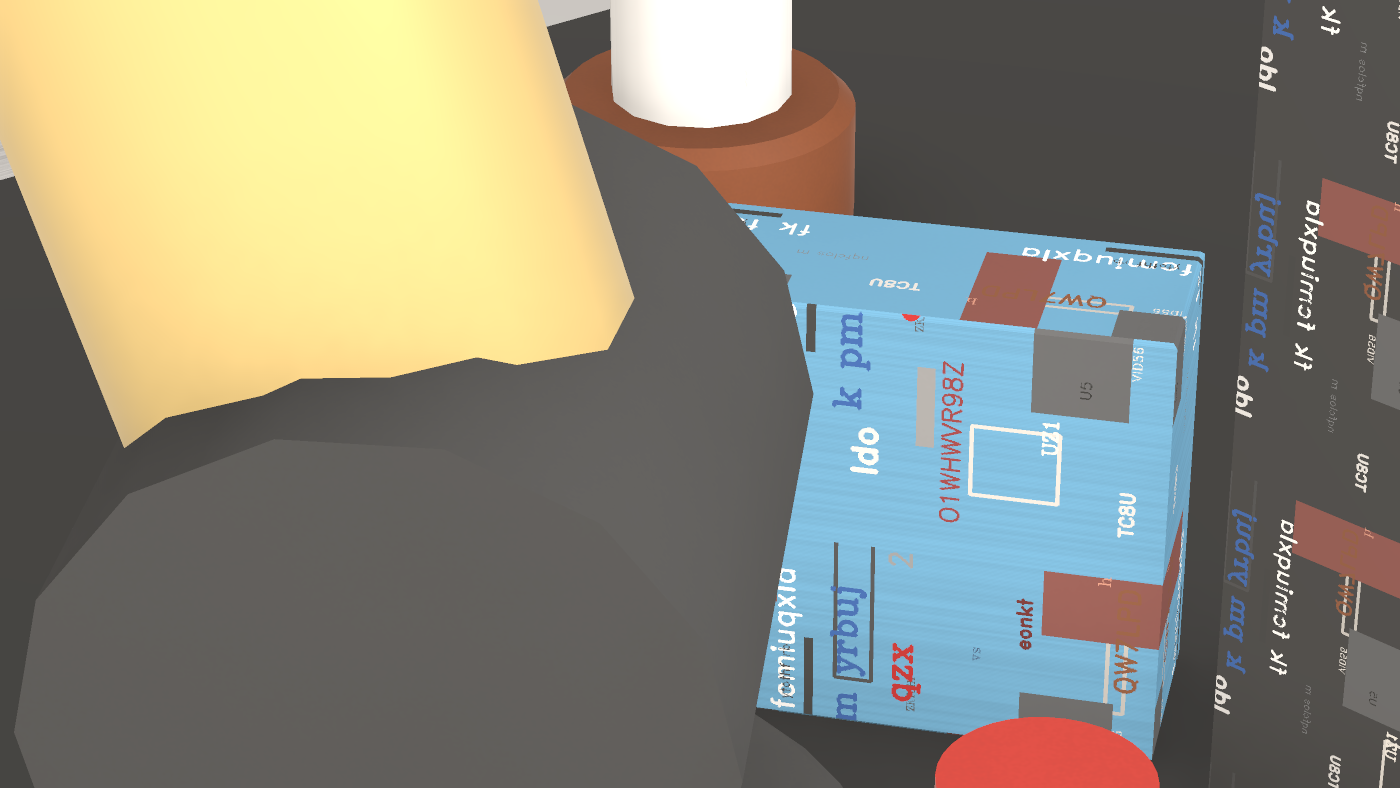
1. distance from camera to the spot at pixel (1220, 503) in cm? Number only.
79.0
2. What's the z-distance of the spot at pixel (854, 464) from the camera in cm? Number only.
69.0
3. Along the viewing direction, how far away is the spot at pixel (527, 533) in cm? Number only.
51.8
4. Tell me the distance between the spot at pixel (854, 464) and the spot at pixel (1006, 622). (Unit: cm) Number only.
4.3
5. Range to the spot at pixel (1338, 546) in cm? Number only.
64.7
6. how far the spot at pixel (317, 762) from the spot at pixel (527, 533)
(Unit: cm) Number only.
5.3
